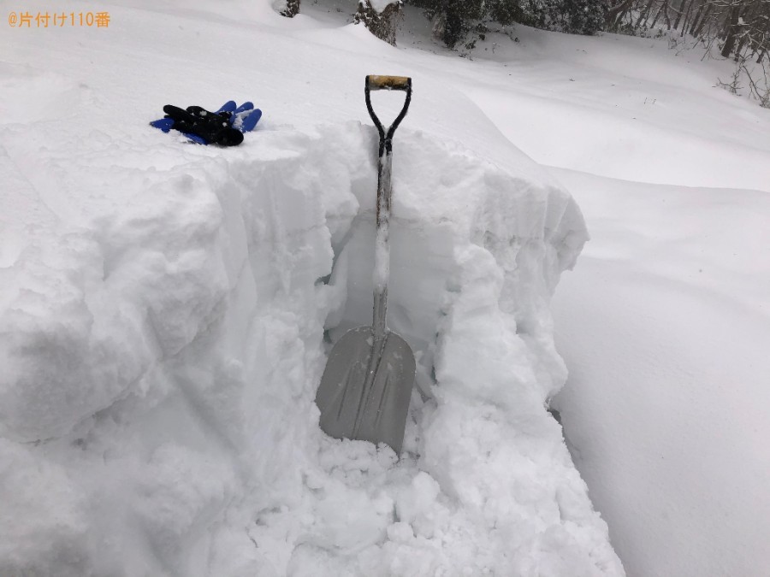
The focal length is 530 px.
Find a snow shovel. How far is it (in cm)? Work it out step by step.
Position in the image: (375, 348)
Edge pixels: (364, 440), (393, 76)
Apparent size = √((393 − 364)² + (440 − 76)²) = 365 px
True size ≈ 94.7 cm
Depth = focal length × true size ÷ apparent size = 530 × 94.7 ÷ 365 = 137.5 cm
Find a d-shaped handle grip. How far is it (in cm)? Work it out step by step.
Position in the image: (387, 85)
Edge pixels: (381, 157), (388, 76)
Apparent size = √((388 − 381)² + (157 − 76)²) = 81 px
True size ≈ 19.8 cm
Depth = focal length × true size ÷ apparent size = 530 × 19.8 ÷ 81 = 129.6 cm
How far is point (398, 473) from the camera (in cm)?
132.5
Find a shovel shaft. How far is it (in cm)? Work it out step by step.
Position in the image: (384, 196)
Edge pixels: (379, 339), (389, 78)
Apparent size = √((389 − 379)² + (339 − 78)²) = 261 px
True size ≈ 65.5 cm
Depth = focal length × true size ÷ apparent size = 530 × 65.5 ÷ 261 = 133.0 cm
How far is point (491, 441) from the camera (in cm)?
130.3
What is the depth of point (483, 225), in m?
1.371
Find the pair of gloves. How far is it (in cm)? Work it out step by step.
Position in the image: (210, 122)
Edge pixels: (150, 123), (258, 120)
Apparent size = √((258 − 150)² + (123 − 120)²) = 108 px
True size ≈ 24.0 cm
Depth = focal length × true size ÷ apparent size = 530 × 24.0 ÷ 108 = 117.8 cm
